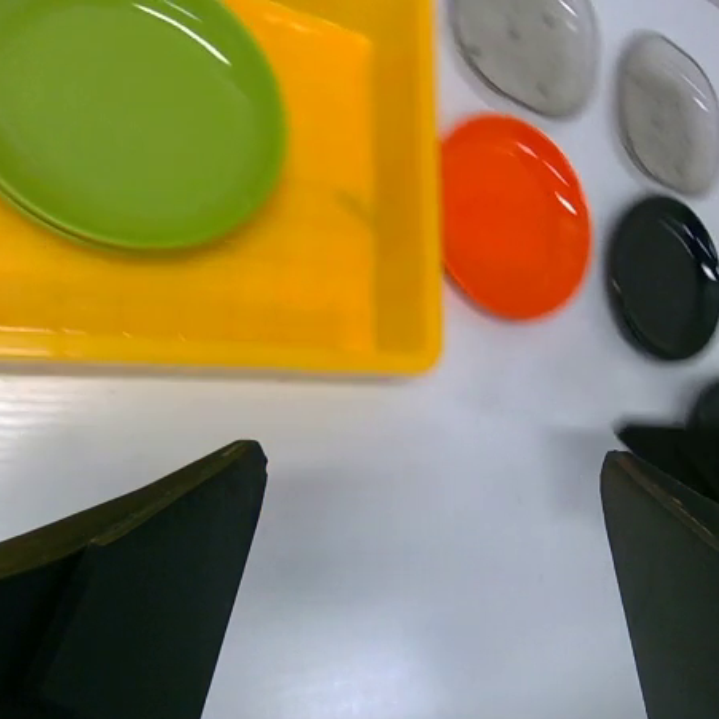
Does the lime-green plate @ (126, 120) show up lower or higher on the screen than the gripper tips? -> higher
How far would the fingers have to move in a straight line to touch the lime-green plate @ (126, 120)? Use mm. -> 280
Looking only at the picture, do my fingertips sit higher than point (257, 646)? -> yes
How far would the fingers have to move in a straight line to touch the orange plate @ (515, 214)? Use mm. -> 355
